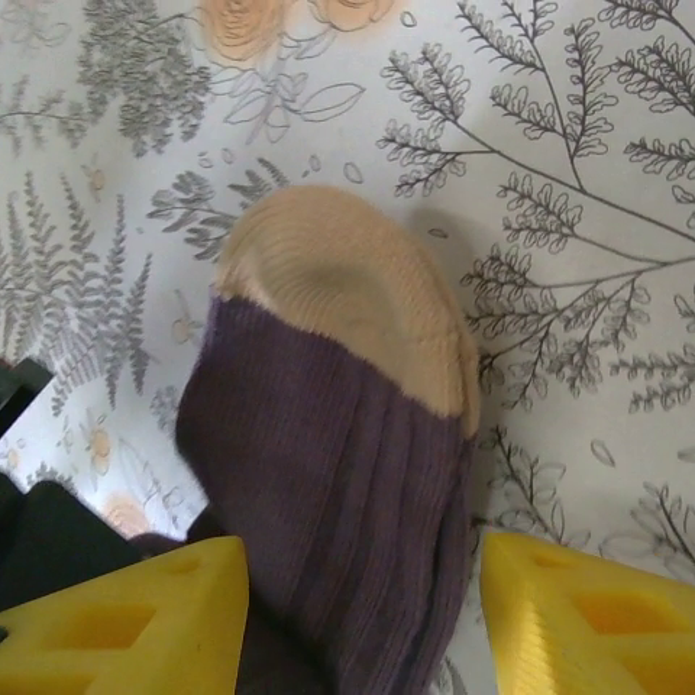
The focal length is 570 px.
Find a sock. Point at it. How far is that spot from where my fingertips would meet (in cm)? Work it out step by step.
Where the fingertips would meet: pixel (364, 562), depth ≈ 9.3 cm
Sock: pixel (329, 419), depth ≈ 12.8 cm
Ahead = object depth − fingertip depth = 12.8 − 9.3 = 3.5 cm
Right of the fingertips ≈ -0.8 cm
Down from the fingertips ≈ -1.9 cm
Distance = √(ahead² + right² + down²) = √(3.5² + (-0.8)² + (-1.9)²) = 4.1 cm
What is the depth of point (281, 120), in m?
0.156
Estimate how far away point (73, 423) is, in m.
0.230
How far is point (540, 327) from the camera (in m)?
0.116
